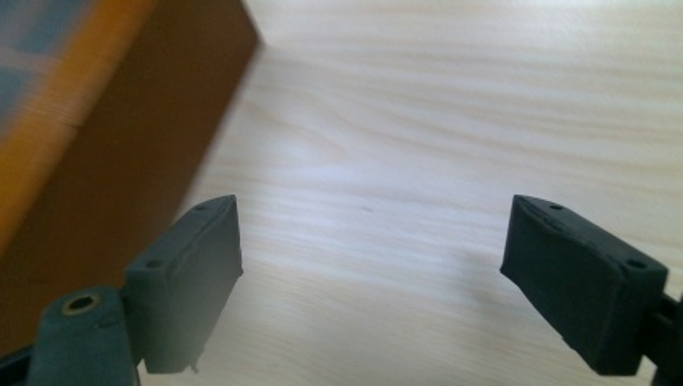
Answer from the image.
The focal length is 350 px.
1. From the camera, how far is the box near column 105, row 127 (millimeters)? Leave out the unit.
120
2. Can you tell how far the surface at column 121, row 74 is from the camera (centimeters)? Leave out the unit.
12.1
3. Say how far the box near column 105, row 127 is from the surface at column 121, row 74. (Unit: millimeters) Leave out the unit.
19
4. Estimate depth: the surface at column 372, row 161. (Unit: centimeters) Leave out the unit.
14.9
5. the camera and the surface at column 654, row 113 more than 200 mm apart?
No.
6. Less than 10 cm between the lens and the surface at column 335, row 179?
No.
